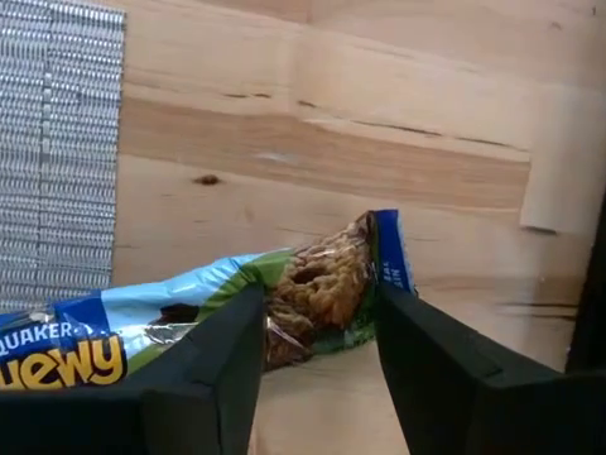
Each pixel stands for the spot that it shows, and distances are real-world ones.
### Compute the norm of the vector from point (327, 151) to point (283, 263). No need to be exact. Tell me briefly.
Point (327, 151) and point (283, 263) are 4 centimetres apart.

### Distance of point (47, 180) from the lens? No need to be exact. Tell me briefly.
From the lens, point (47, 180) is about 12 centimetres away.

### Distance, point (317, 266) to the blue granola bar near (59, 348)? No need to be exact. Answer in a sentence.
The direct distance between point (317, 266) and the blue granola bar near (59, 348) works out to 7 centimetres.

